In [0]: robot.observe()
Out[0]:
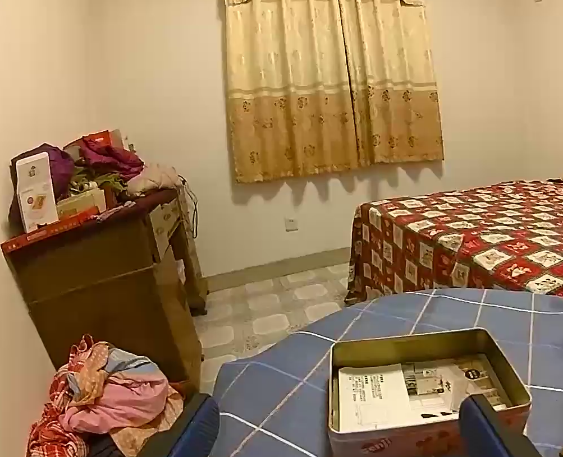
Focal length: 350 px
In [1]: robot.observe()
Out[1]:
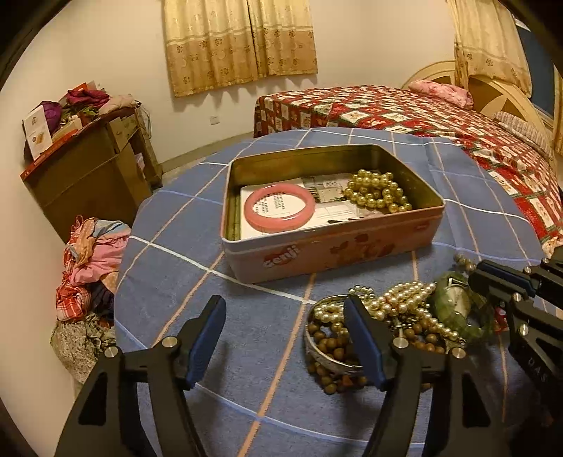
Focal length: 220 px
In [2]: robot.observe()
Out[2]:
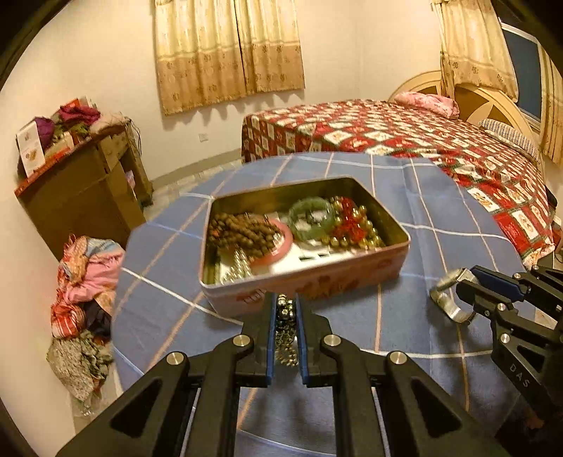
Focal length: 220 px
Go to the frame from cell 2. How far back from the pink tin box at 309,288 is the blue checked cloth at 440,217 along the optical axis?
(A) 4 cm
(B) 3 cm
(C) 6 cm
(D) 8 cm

D

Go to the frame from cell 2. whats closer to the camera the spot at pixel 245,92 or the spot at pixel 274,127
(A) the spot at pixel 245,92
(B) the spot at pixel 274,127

B

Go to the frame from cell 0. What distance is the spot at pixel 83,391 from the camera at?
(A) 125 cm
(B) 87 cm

B

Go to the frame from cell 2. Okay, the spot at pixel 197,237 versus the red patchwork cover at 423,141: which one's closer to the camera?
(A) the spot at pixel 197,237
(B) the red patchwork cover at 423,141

A

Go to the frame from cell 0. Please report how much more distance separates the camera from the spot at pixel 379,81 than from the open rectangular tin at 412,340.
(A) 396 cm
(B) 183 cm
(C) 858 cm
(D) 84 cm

B

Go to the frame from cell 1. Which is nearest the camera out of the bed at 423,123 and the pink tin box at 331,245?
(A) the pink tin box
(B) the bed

A

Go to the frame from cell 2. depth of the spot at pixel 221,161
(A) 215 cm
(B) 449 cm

A

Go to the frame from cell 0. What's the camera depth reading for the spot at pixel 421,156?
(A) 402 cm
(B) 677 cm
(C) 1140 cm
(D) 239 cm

D

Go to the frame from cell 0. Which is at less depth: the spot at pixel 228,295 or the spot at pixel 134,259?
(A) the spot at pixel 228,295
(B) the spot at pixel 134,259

B

